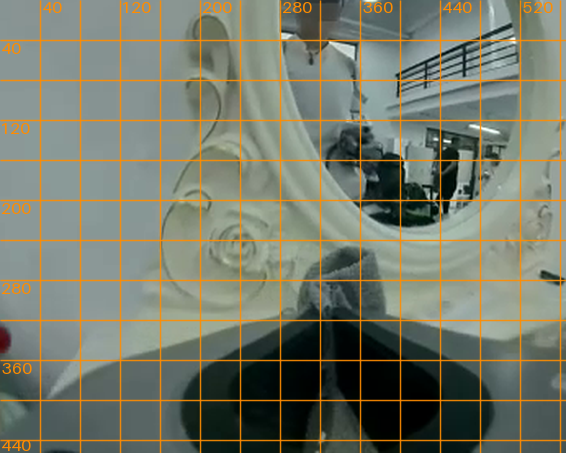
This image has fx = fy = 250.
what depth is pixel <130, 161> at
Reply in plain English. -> Pixel <130, 161> sits about 8.8 inches away.
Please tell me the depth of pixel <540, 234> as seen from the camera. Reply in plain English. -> Depth: 13.1 inches.
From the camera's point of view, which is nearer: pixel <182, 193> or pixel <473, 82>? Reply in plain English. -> Pixel <182, 193> is closer to the camera.
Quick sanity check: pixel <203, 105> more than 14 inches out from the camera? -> Nope
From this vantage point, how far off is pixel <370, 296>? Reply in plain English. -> 4.5 inches from the camera.
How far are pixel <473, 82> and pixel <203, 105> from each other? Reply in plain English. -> About 203.5 inches apart.
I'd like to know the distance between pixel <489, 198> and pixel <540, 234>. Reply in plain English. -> That's roughly 6.7 inches.
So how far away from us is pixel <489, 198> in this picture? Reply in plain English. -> I'd estimate 12.8 inches.
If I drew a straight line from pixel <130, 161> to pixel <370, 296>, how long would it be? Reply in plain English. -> Just about 9.6 inches.
